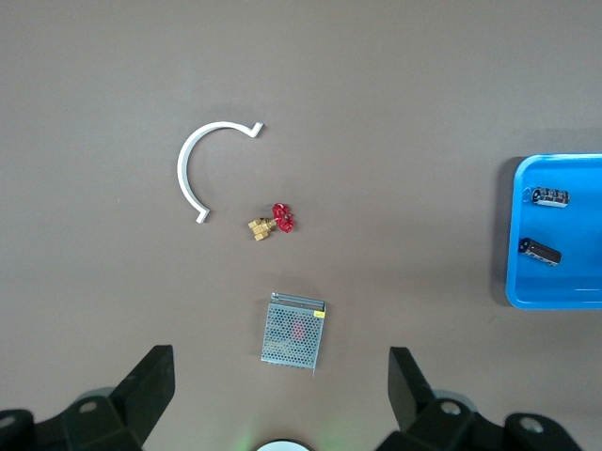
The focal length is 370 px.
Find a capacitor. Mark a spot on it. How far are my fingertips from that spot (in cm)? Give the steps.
Where the fingertips would meet: pixel (281, 367), depth ~ 16.4 cm
Capacitor: pixel (530, 246), depth ~ 61.0 cm
Ahead = object depth - fingertip depth = 61.0 - 16.4 = 44.6 cm
Right of the fingertips ~ 39.1 cm
Down from the fingertips ~ -3.3 cm
Straight-line distance = sqrt(ahead**2 + right**2 + down**2) = sqrt(44.6**2 + 39.1**2 + (-3.3)**2) = 59.4 cm
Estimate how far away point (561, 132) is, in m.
0.60
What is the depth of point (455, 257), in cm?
64.4
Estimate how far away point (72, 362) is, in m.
0.70
